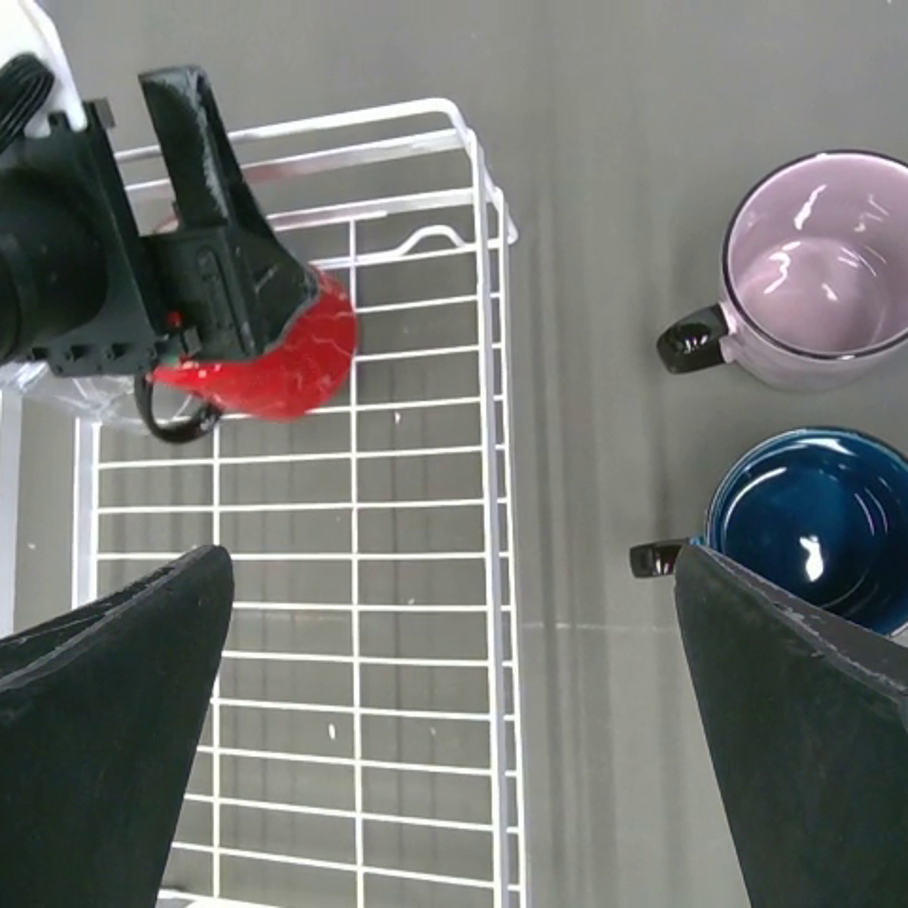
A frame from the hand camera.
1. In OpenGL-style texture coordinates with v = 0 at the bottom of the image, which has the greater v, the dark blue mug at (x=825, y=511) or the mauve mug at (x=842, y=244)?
The mauve mug.
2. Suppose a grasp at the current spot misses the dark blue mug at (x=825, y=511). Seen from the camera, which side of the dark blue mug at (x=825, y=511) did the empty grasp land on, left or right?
Left.
